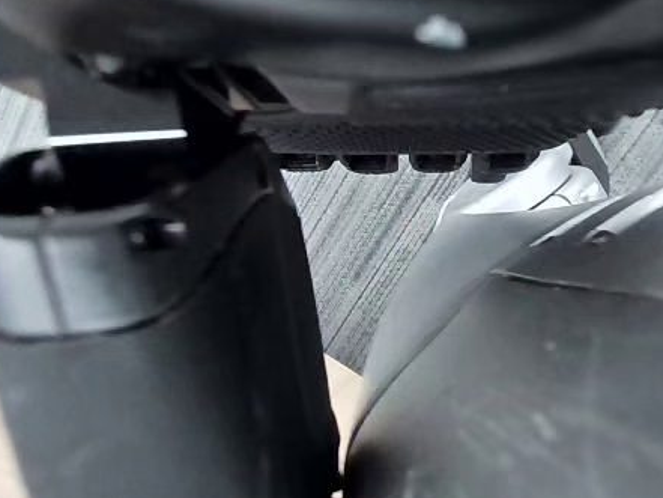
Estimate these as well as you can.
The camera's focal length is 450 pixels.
Operator: Compute the depth of the surface at (460,282) in camera coordinates. A rough figure will do.
Robot: 0.10 metres
Operator: What is the true 3D distance from the surface at (460,282) to the surface at (609,270)? A rough figure will do.
Robot: 0.03 metres
Operator: Find the distance between the surface at (48,0) and the camera. A rough figure will do.
Robot: 0.05 metres
Operator: Need depth of the surface at (522,276) from the camera. A rough figure will do.
Robot: 0.08 metres
Operator: For the surface at (376,406) and the surface at (487,227), whose distance to the camera is larger?
Robot: the surface at (487,227)
Operator: Please tell me the depth of the surface at (609,270) as seen from the camera. A rough figure will do.
Robot: 0.07 metres
